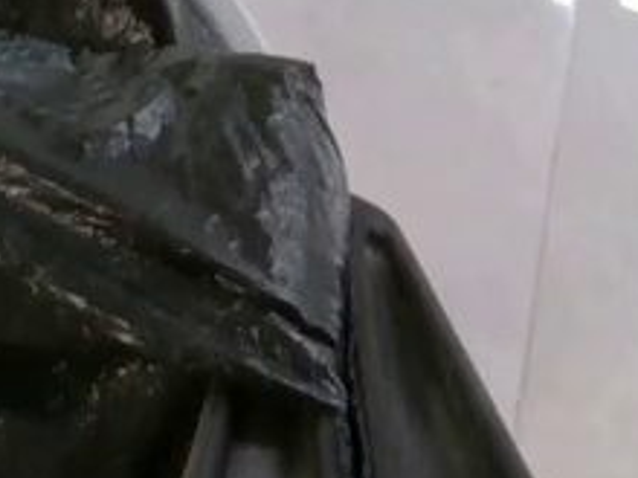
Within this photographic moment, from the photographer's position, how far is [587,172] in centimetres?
51.4

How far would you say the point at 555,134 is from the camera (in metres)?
0.517

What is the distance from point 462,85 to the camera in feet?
1.703

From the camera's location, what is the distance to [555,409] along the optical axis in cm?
49.1

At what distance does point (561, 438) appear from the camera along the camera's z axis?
489mm

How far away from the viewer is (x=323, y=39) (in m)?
0.520

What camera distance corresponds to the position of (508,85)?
520 mm

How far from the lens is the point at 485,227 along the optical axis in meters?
0.506

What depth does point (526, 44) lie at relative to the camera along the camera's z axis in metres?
0.525
